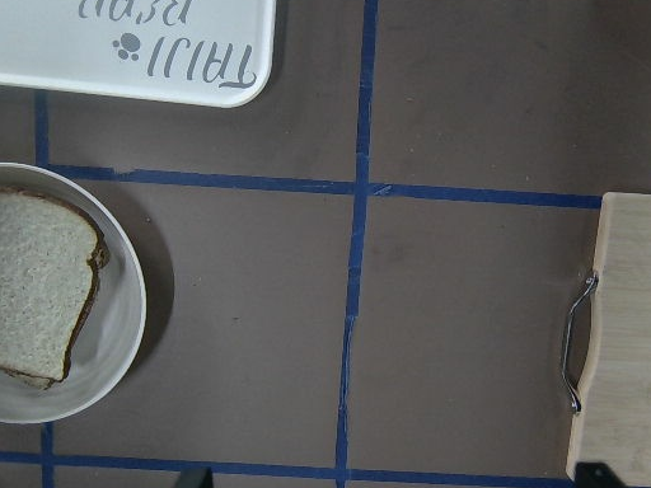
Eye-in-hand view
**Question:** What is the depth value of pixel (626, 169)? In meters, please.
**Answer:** 0.454

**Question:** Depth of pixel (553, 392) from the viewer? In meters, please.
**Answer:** 0.478

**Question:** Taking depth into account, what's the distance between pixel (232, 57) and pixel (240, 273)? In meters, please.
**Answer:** 0.164

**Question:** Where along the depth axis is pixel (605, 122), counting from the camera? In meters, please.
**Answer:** 0.450

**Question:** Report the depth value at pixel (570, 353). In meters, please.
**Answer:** 0.473

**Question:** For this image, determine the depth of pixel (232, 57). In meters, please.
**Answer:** 0.450

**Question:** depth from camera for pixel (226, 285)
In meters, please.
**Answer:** 0.472

